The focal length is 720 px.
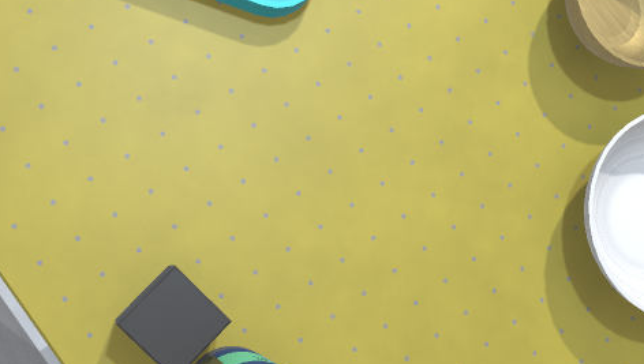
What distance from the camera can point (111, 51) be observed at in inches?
17.76

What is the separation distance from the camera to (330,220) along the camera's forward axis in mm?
481

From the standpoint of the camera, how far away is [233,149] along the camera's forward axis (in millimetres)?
467

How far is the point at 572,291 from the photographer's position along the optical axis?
52.8 centimetres

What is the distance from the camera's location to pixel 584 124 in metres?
0.547

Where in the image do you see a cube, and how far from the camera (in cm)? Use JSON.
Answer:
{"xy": [172, 322], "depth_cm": 39.7}

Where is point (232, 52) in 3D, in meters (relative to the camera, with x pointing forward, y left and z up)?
(0.474, 0.059, 0.085)

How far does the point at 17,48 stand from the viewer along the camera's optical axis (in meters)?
0.434

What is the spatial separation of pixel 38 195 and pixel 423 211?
0.835 ft

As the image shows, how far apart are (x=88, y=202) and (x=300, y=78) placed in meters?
0.163

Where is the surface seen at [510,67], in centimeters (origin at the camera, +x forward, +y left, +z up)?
(53.4, -13.6, 8.2)

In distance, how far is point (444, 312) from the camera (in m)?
0.497

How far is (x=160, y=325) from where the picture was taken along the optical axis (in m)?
0.395

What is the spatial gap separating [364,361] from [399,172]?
131 millimetres
